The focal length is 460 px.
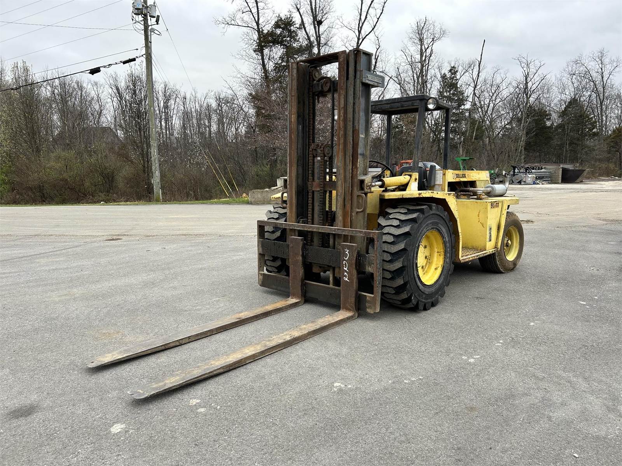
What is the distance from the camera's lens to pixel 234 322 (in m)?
4.75

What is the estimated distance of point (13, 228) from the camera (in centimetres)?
1358

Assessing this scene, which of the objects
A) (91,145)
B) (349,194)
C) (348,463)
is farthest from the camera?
(91,145)

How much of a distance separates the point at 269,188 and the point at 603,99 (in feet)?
186

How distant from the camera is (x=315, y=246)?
18.1 feet

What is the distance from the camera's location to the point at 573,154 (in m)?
61.8

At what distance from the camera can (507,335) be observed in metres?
4.63

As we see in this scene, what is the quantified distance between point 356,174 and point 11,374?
3.72 metres

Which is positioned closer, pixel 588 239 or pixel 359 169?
pixel 359 169

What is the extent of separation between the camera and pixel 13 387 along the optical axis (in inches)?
137

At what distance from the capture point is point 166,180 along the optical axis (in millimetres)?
28406

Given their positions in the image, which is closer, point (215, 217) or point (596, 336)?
point (596, 336)

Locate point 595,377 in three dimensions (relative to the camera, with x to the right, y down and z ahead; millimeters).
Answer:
(2282, 1159, 3691)

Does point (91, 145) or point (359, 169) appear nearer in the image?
point (359, 169)

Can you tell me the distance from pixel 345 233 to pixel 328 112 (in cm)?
1597

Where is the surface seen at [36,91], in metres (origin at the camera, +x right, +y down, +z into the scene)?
(-19.32, -9.99, 32.34)

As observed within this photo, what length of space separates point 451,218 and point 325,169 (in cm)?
190

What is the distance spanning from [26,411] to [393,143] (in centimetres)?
1227

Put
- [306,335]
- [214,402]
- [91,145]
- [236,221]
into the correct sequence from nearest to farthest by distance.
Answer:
[214,402] → [306,335] → [236,221] → [91,145]

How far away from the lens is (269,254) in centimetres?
598

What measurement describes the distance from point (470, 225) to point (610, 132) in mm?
70029

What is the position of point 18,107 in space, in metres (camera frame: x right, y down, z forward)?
(-19.90, -8.52, 31.25)

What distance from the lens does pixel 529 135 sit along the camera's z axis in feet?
192
